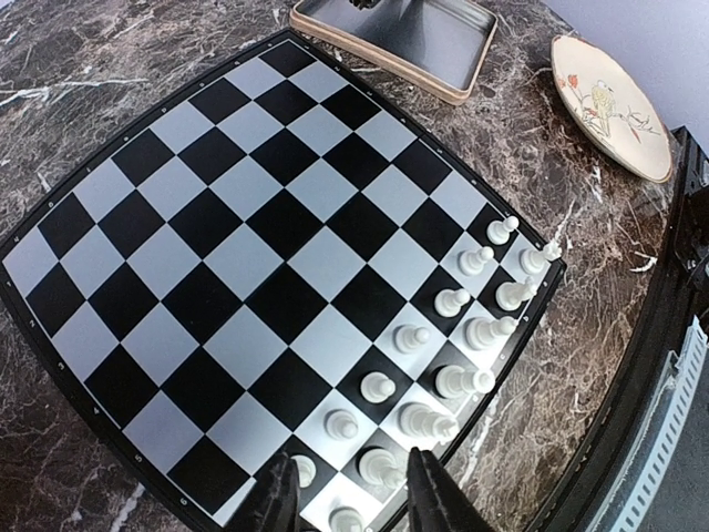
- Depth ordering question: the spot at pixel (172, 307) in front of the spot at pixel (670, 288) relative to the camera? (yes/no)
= yes
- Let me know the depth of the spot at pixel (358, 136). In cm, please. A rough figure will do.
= 24
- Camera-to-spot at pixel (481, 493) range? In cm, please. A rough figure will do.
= 20
